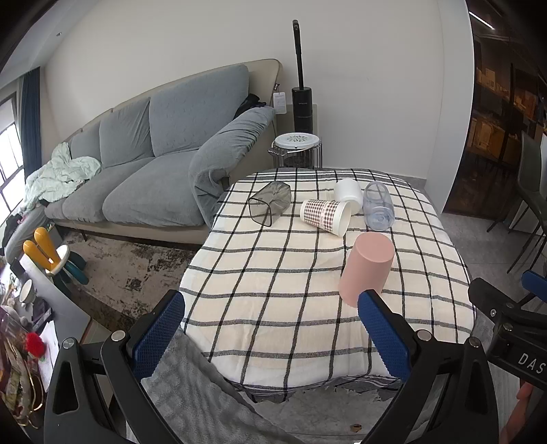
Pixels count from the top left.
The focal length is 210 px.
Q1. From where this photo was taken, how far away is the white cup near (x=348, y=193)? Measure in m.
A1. 0.435 metres.

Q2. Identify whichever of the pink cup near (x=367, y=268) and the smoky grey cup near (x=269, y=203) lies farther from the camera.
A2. The smoky grey cup.

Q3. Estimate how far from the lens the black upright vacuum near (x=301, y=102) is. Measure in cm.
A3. 97.5 centimetres.

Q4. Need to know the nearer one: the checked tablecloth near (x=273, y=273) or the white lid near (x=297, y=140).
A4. The checked tablecloth.

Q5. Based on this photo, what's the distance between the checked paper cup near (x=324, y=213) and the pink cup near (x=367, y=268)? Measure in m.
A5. 0.174 metres.

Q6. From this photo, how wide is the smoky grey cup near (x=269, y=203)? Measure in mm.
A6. 73 millimetres.

